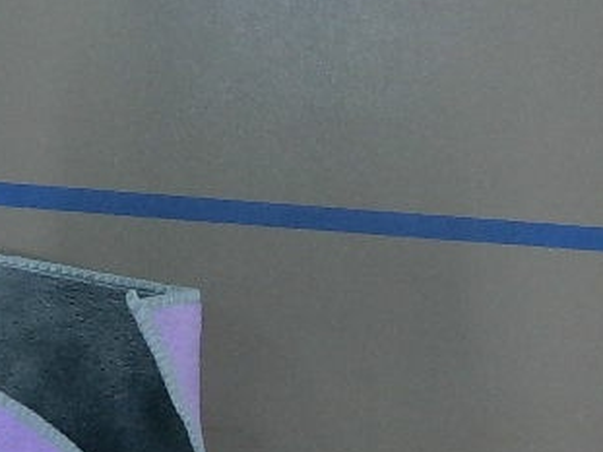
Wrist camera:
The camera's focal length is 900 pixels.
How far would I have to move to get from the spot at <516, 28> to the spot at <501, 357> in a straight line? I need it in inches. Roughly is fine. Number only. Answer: 6
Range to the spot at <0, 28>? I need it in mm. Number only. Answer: 389
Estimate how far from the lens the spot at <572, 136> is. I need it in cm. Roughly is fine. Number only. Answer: 39
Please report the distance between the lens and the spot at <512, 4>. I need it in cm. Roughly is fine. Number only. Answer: 40
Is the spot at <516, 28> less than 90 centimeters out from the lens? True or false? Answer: true
